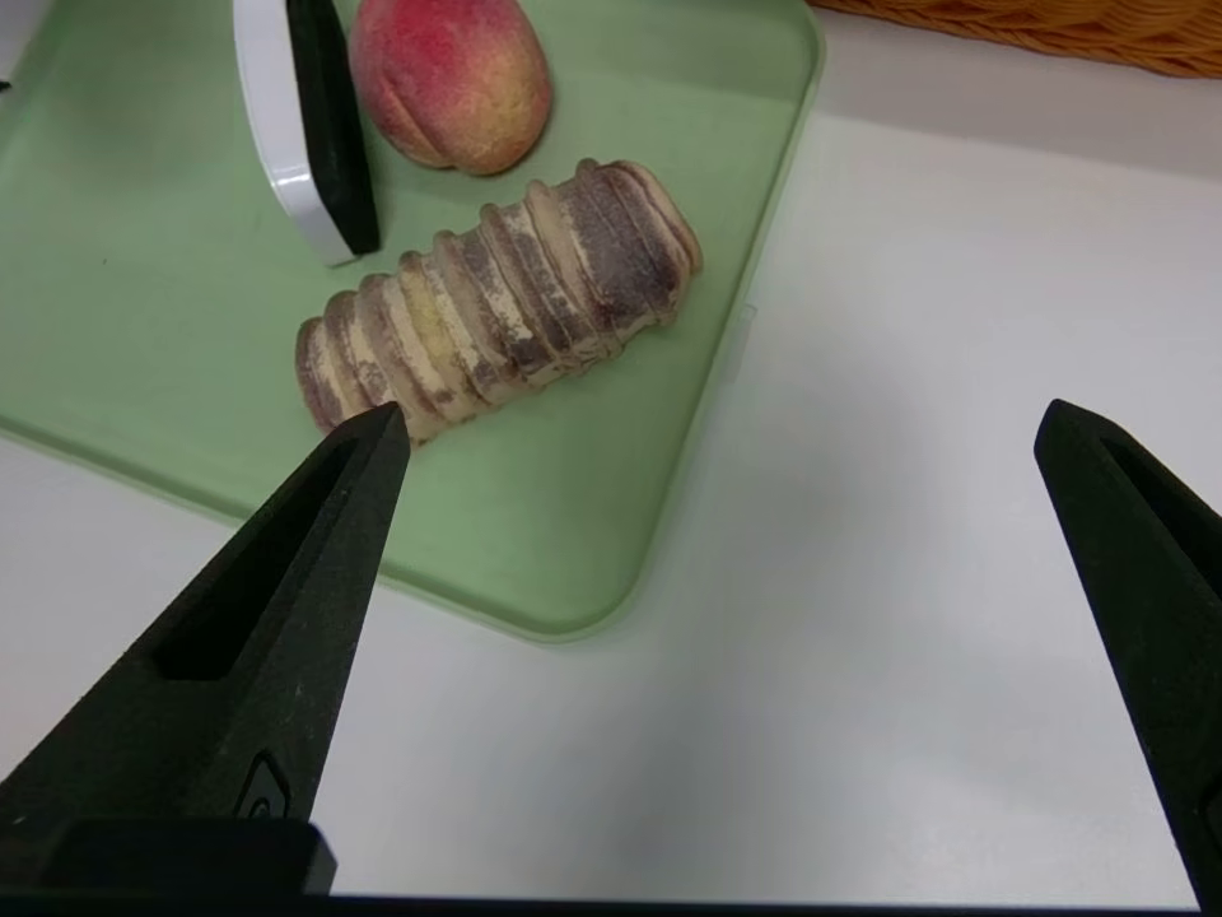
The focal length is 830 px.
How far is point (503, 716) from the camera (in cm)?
29.0
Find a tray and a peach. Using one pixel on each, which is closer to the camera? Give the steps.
Tray: at (112, 288), depth ~ 36.7 cm
Peach: at (452, 80), depth ~ 28.6 cm
Comparison: 28.6 < 36.7
Closer to the camera: peach
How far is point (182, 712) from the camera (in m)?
0.07
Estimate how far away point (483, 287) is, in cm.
28.1
